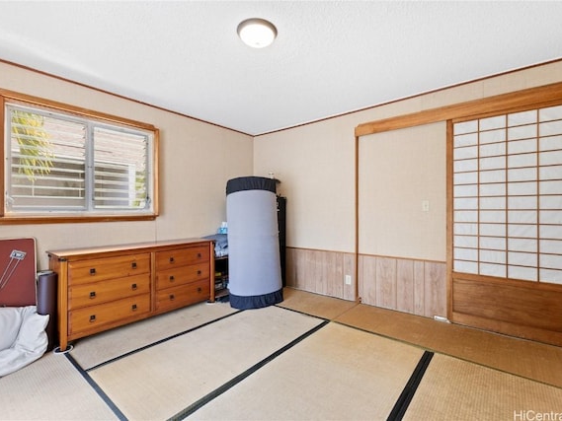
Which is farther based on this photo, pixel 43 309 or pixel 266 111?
pixel 266 111

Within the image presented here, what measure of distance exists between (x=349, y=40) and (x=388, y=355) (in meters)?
2.50

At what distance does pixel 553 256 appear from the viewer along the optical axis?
2435mm

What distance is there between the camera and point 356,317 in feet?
10.00

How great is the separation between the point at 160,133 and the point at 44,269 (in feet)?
6.24

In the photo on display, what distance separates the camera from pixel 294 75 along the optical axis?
104 inches

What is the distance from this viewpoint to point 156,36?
2046mm

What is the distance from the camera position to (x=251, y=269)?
3.33 metres

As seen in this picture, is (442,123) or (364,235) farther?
(364,235)

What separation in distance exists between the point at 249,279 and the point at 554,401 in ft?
8.65

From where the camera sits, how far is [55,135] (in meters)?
2.65

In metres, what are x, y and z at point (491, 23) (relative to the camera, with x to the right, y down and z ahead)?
(1.45, -1.29, 1.92)

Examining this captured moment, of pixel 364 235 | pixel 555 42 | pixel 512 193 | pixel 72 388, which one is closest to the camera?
pixel 72 388

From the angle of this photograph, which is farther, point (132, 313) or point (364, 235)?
point (364, 235)

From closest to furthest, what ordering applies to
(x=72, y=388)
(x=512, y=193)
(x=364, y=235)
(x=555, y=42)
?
(x=72, y=388) < (x=555, y=42) < (x=512, y=193) < (x=364, y=235)

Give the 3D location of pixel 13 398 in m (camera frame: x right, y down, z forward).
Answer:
(-1.68, 1.19, 1.72)

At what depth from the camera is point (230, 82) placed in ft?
9.10

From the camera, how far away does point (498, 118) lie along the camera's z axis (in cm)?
268

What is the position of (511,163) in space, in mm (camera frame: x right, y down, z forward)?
(2166, -446, 2617)

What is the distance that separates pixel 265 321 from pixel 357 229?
163 centimetres

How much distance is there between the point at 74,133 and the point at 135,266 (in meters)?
1.49

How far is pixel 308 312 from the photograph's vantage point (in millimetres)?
3218

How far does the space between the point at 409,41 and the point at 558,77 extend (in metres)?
1.46
